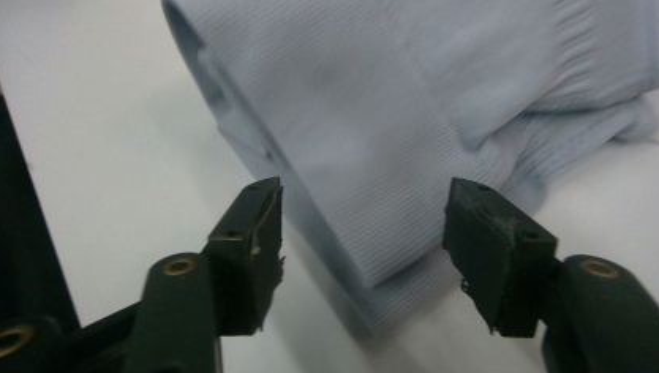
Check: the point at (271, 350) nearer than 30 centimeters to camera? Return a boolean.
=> True
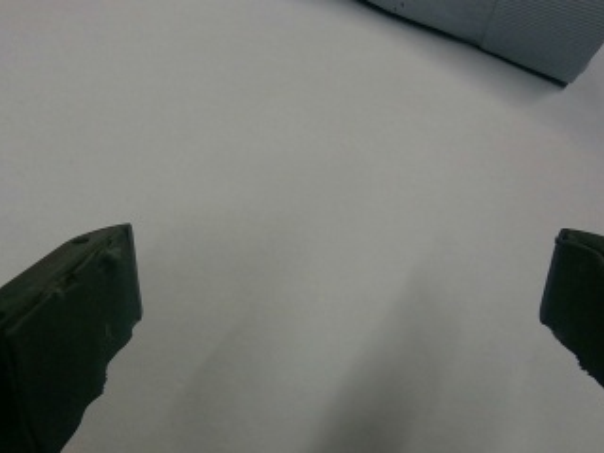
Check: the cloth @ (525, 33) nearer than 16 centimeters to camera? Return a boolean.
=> False
